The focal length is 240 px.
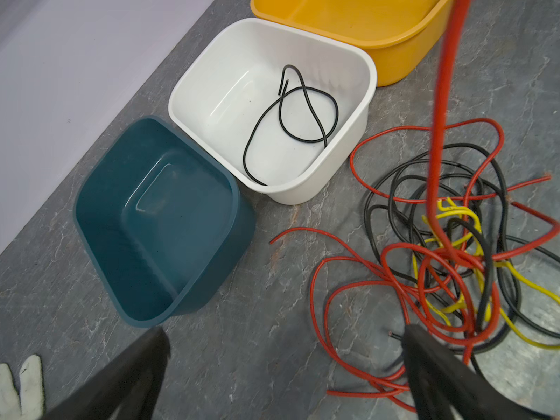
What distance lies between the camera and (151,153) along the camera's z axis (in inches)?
14.11

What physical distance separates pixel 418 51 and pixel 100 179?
0.418 m

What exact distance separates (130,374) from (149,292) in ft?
0.738

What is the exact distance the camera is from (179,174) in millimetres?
350

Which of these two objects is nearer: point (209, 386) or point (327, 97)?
point (209, 386)

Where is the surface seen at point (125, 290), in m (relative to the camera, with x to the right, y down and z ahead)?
(-0.162, 0.079, 0.249)

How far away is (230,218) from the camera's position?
21.3 cm

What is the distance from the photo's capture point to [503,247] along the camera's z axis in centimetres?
18.2

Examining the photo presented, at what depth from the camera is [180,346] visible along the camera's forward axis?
265mm

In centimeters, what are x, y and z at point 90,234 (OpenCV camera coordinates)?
(-23.6, 2.8, 29.3)

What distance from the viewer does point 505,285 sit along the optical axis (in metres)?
0.182

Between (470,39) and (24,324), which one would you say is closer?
(470,39)

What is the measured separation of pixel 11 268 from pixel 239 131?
1.649ft

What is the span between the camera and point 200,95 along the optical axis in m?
0.338

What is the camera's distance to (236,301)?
0.847 feet

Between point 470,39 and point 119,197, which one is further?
point 119,197

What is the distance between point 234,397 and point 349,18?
17.81 inches
